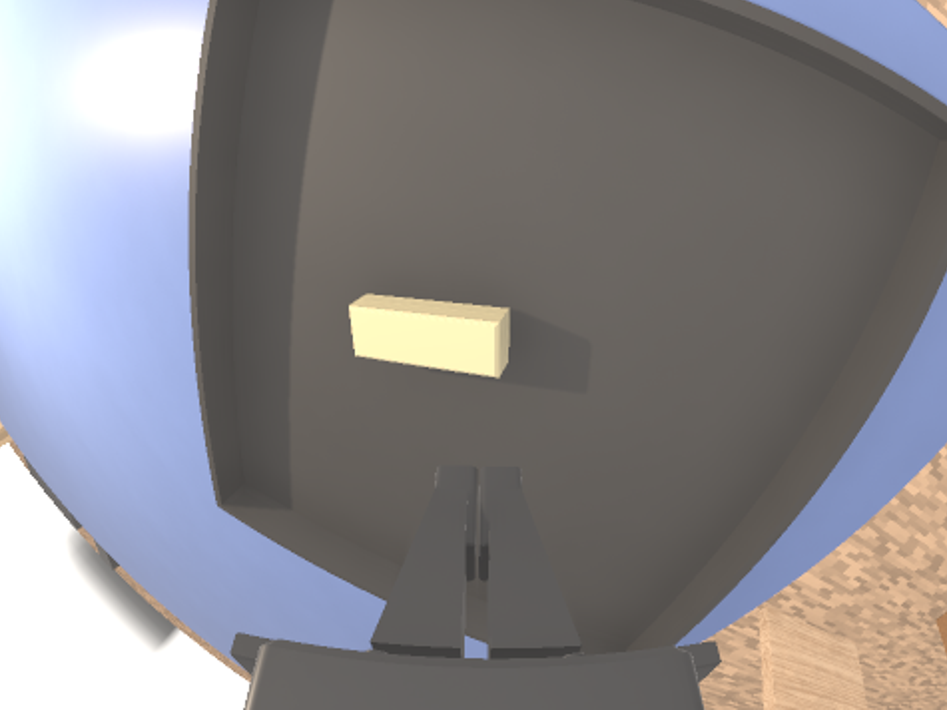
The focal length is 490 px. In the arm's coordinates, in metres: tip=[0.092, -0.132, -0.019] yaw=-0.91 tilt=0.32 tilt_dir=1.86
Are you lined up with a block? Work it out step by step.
Block: at (431, 334)
Going straight down, the gripper lands at: (533, 370)
Offset right in the image: about -0.036 m
Offset up in the image: about 0.018 m
Image right, in the arm's axes = (cos(yaw), sin(yaw)) = (cos(-0.91), sin(-0.91)) = (0.614, -0.790)
Image up, in the arm's axes = (-sin(yaw), cos(yaw)) = (0.790, 0.614)
Move = offset right * image right + offset up * image up = -0.036 * (0.614, -0.790) + 0.018 * (0.790, 0.614) = (-0.008, 0.039) m
New position = tip + move = (0.092, -0.132) + (-0.008, 0.039) = (0.084, -0.093) m
Length of the move = sqrt((-0.008)^2 + 0.039^2) = 0.040 m
Lined up (within 0.02 m)? 0.040 >= 0.02, so no
